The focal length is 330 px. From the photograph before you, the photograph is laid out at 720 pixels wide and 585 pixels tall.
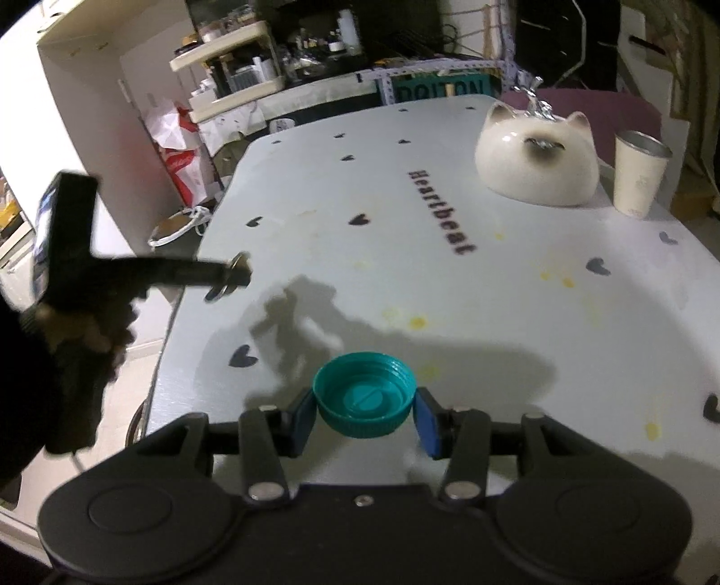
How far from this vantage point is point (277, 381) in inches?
10.43

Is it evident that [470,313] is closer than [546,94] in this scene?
Yes

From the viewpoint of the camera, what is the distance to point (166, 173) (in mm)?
1258

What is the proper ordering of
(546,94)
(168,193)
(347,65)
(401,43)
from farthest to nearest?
(168,193) > (401,43) > (347,65) > (546,94)

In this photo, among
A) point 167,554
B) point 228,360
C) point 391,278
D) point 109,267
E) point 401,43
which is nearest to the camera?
point 167,554

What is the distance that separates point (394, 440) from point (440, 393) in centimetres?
4.7

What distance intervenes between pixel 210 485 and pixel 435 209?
15.38 inches

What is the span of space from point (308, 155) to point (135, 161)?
97.5 cm

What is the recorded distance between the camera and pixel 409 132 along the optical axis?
0.604 metres

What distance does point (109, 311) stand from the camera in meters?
0.165

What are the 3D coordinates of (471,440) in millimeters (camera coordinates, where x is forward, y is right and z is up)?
(78, 26, -32)

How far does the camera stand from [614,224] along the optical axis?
1.040 feet

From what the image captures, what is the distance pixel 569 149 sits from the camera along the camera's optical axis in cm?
30.2

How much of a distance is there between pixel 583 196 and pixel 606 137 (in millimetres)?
764

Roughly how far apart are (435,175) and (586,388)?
363 mm

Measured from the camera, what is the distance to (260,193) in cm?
53.2

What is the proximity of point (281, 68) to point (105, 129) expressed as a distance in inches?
27.97

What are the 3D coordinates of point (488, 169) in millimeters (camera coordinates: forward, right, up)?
(383, 154, 182)

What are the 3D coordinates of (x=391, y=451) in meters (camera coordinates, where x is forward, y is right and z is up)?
(0.209, 0.016, -0.092)

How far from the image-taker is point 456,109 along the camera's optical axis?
26.81 inches

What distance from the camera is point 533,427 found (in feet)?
0.265

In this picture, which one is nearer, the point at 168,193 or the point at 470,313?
the point at 470,313

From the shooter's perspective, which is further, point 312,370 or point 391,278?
point 391,278
